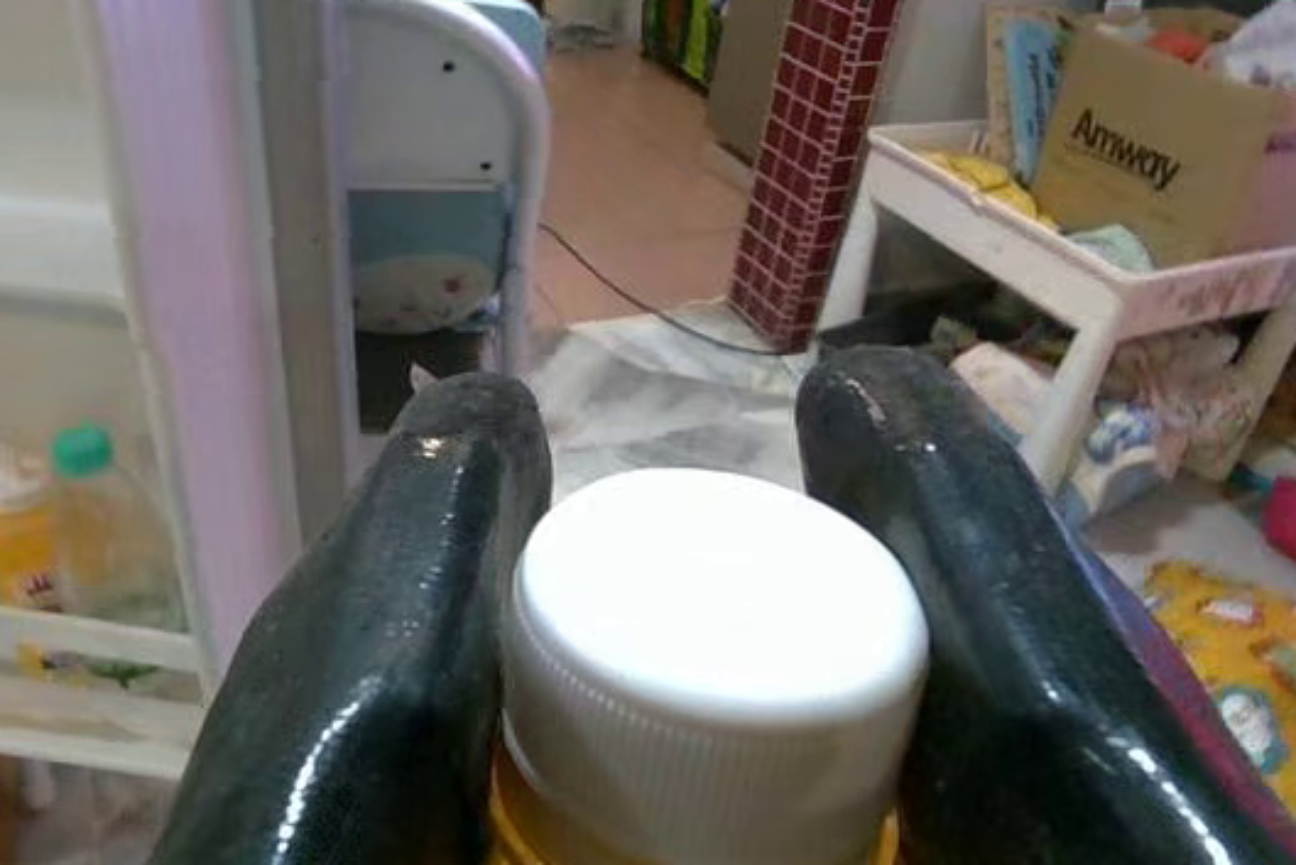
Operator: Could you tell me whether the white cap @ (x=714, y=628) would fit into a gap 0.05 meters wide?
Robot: Yes.
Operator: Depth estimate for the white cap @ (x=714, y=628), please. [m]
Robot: Around 0.063 meters.
